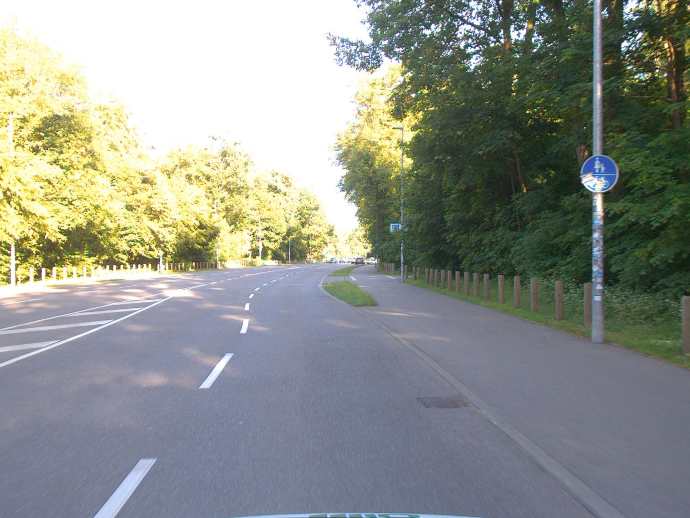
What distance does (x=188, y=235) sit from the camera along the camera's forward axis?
74624 mm

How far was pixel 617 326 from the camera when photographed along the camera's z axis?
1318cm

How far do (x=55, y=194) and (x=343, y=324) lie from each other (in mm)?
30261

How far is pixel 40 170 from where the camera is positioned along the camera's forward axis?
38.7 m

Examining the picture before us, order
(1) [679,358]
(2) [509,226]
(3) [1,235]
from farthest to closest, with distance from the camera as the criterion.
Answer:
(3) [1,235], (2) [509,226], (1) [679,358]

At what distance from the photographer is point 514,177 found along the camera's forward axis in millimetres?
27771

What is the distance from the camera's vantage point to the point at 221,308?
1948cm

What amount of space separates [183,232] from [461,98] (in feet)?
162

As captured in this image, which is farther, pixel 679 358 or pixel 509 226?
pixel 509 226

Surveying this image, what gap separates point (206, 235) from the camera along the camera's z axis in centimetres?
7818

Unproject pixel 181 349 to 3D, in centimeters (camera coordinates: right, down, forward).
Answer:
(-266, 140, 1127)

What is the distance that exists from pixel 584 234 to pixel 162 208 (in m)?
51.2

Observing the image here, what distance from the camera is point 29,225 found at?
36.0m

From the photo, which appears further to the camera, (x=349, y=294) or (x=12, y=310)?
(x=349, y=294)

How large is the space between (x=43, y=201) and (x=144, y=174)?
22.3 meters

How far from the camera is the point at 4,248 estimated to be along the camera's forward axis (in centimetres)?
3739

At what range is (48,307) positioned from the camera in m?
18.9

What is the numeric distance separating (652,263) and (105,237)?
4719cm

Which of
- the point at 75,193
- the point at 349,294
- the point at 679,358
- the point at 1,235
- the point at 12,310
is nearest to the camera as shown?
the point at 679,358

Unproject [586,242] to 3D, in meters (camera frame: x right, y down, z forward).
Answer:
(6.52, -0.41, 18.96)

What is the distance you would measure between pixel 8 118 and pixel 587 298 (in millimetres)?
33969

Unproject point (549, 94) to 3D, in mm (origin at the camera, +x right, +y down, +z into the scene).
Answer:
(4581, -3508, 15688)

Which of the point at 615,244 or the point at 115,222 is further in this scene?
the point at 115,222
